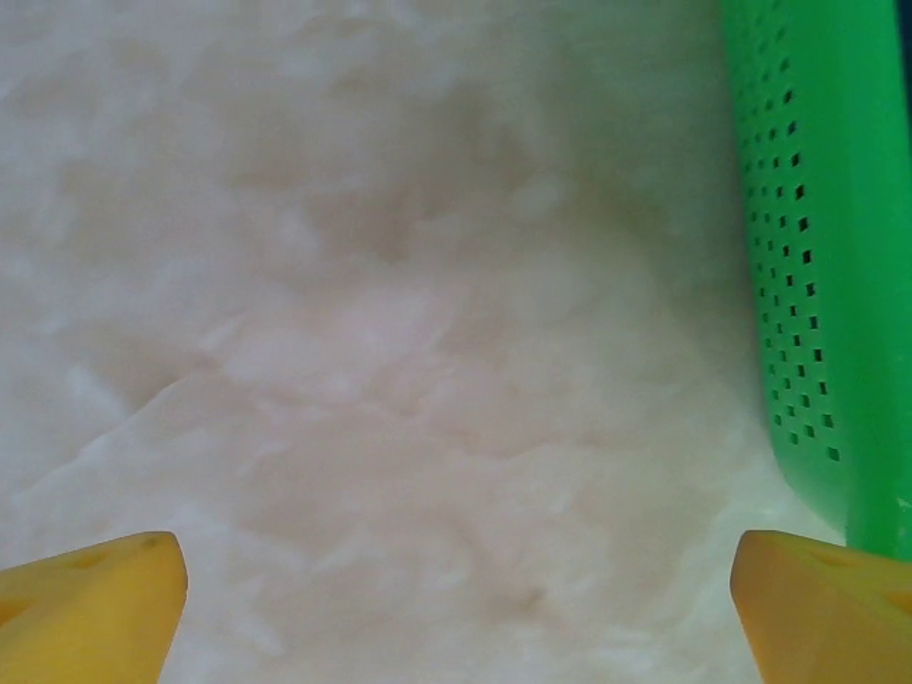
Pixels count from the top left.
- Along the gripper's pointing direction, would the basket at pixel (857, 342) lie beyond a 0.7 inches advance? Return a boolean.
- True
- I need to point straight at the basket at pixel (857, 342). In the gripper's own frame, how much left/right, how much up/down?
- It's 7.8 centimetres to the right and 2.6 centimetres up.
